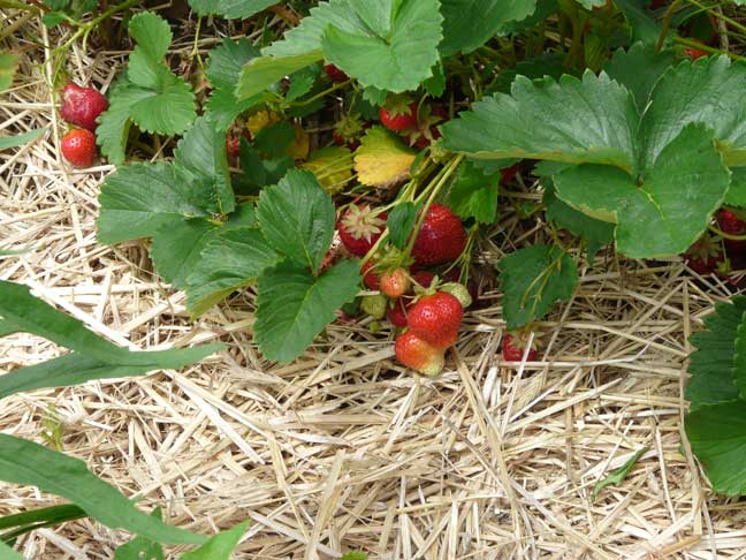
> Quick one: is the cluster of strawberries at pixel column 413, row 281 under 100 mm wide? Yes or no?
yes
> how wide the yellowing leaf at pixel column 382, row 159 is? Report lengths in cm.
Roughly 3.4 cm.
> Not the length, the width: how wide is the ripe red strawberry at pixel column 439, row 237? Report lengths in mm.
Just about 27 mm.
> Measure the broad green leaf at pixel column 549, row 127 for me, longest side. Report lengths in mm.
It's about 97 mm long.
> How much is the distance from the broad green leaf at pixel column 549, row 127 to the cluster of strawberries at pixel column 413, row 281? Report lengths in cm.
Somewhere around 12.9 cm.
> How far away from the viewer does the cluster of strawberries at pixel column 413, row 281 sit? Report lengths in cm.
Roughly 75.6 cm.
